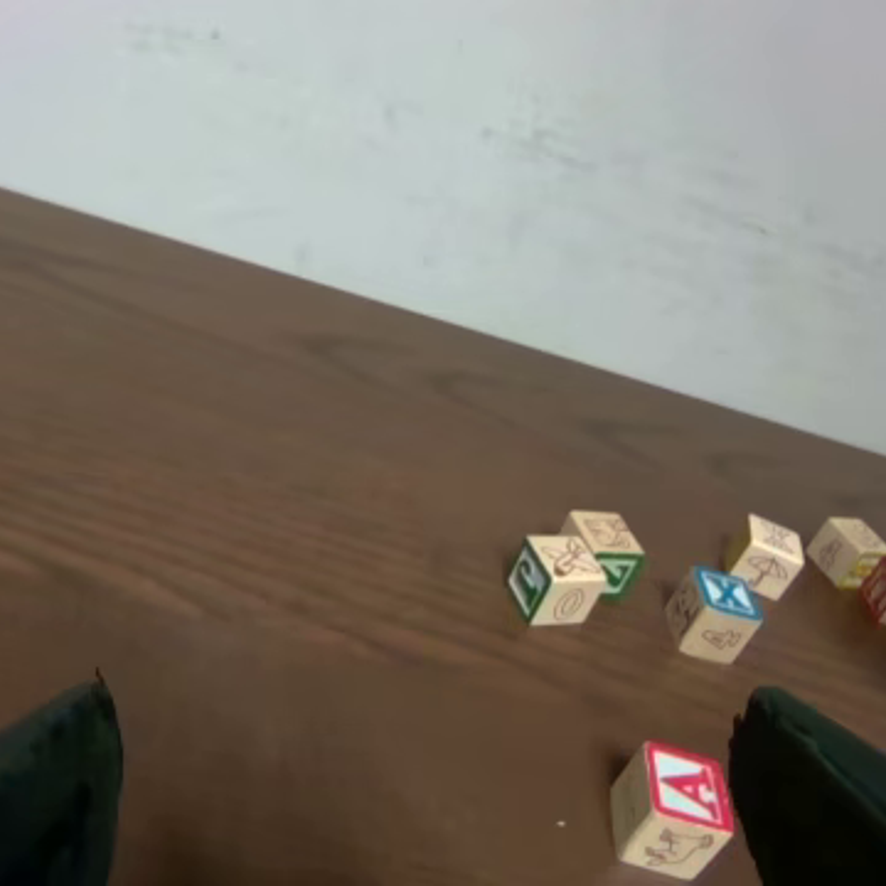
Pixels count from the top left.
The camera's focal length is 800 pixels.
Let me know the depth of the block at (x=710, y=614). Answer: roughly 36.8 centimeters
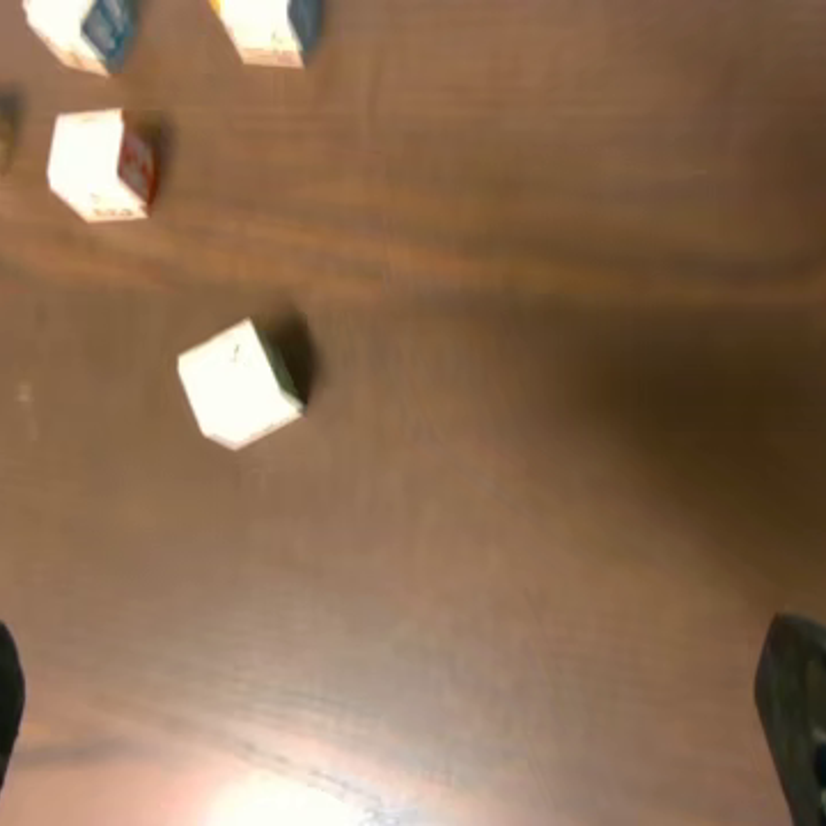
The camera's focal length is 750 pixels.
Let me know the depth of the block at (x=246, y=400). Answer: roughly 25.8 centimeters
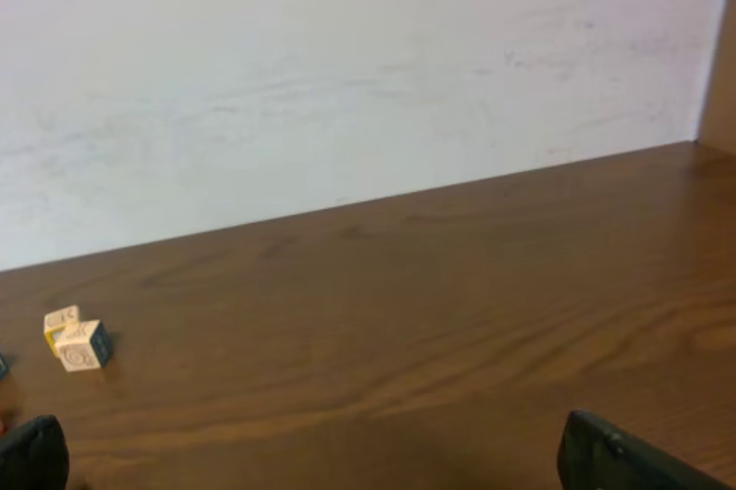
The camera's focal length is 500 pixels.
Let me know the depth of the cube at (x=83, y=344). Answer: roughly 38.9 centimeters
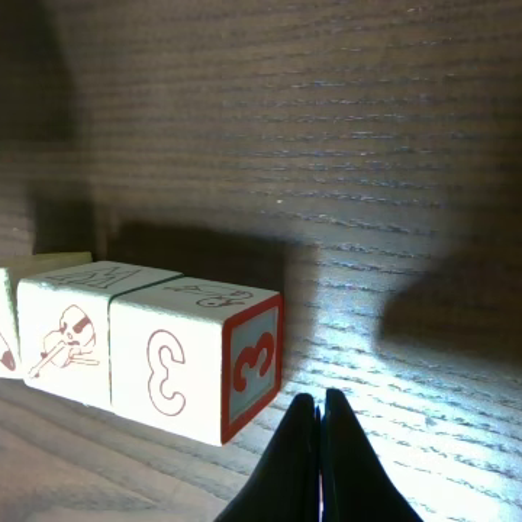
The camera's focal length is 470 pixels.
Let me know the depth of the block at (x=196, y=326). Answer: roughly 9.6 centimeters
